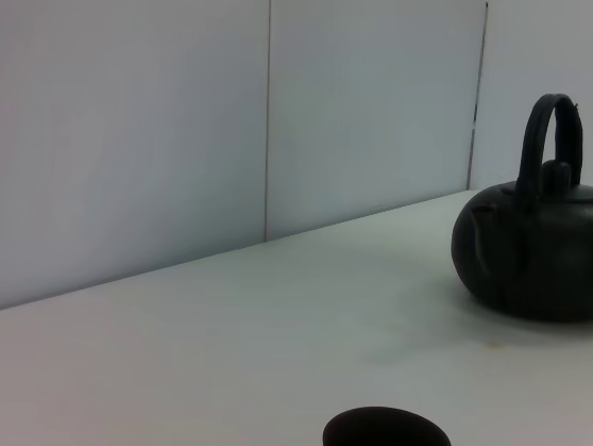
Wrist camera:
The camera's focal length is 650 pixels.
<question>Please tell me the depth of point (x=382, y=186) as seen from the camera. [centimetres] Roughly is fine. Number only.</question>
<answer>79</answer>
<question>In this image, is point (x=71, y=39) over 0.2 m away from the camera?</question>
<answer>yes</answer>
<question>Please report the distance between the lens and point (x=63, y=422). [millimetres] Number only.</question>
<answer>322</answer>
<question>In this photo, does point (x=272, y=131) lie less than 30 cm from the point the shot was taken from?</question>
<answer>no</answer>
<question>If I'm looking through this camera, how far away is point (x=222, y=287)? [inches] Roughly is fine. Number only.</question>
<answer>20</answer>
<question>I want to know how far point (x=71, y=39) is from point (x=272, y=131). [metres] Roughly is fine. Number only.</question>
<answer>0.22</answer>
